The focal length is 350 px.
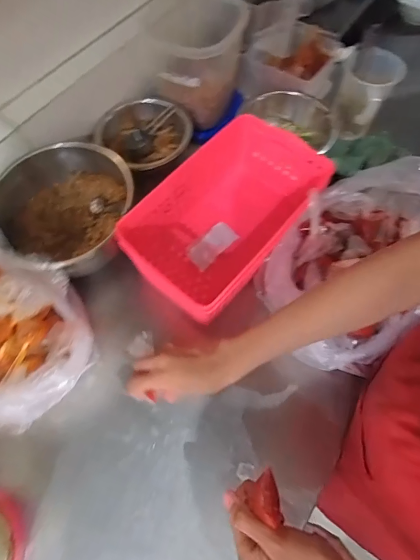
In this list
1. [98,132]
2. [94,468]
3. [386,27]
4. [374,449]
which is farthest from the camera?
[386,27]

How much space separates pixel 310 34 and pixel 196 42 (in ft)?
0.744

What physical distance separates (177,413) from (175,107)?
51.1cm

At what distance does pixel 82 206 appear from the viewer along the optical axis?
57.5 cm

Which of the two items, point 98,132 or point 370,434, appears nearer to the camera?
point 370,434

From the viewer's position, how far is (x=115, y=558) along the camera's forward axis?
44.7 centimetres

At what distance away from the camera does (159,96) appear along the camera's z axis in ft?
2.117

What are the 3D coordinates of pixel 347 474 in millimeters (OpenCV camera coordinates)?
(158, 222, 461)

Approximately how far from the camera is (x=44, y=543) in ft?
1.483

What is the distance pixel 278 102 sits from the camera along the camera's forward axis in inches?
24.98

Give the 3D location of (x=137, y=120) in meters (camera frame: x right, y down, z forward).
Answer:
(-0.146, -0.321, 0.647)

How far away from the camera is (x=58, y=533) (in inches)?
17.96

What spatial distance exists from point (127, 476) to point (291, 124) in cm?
64.3

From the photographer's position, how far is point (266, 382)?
1.665ft

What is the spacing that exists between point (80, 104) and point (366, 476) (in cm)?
70.7

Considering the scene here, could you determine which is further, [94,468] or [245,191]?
[245,191]

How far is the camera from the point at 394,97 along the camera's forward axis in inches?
28.25

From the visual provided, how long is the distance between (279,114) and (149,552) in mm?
700

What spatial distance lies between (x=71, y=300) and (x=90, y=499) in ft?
0.802

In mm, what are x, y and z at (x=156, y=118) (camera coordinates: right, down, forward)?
(-106, -316, 630)

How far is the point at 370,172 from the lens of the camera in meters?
0.468

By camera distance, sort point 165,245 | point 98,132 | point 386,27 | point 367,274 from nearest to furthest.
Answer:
point 367,274 < point 165,245 < point 98,132 < point 386,27

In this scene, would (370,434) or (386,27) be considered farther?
(386,27)
